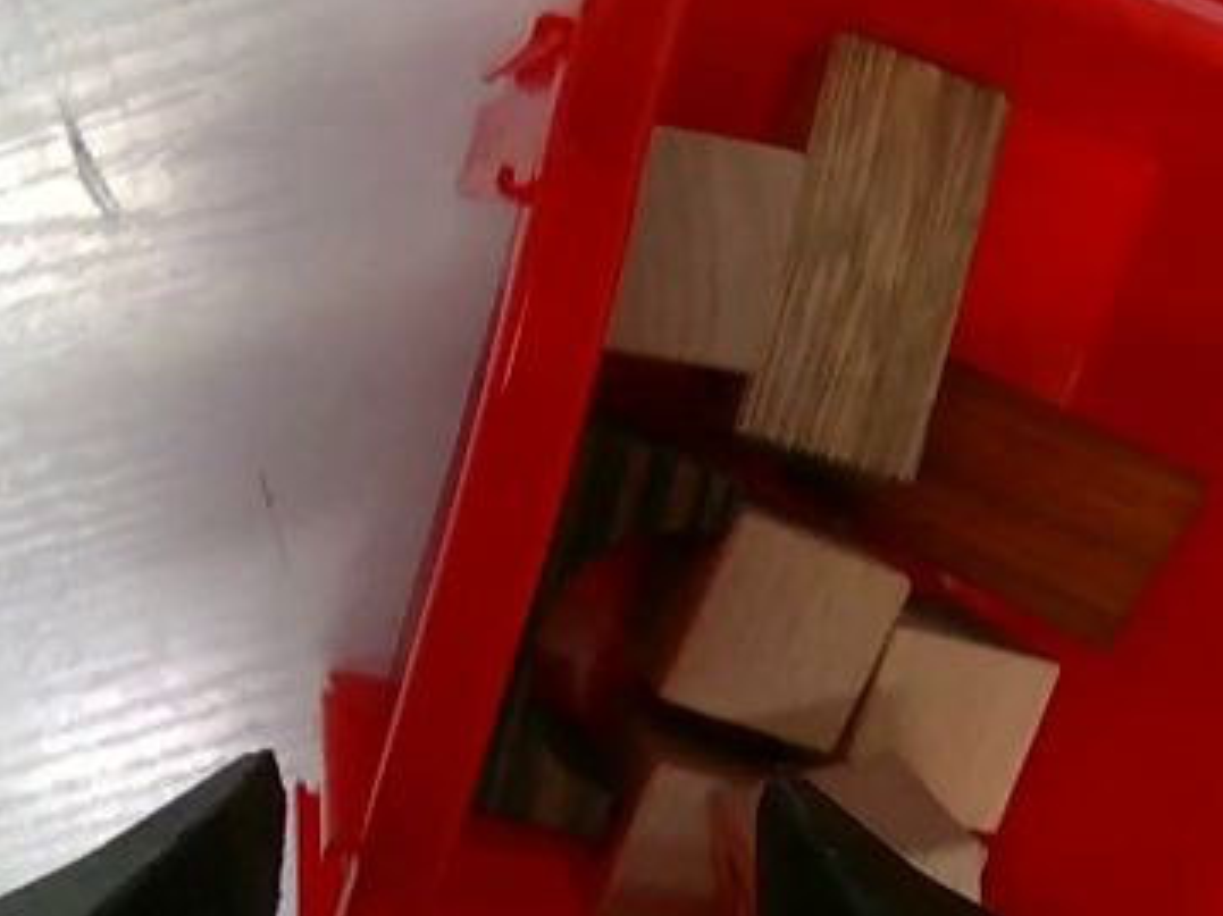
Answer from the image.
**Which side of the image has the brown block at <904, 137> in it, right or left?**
Right

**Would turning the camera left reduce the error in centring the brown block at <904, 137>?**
No

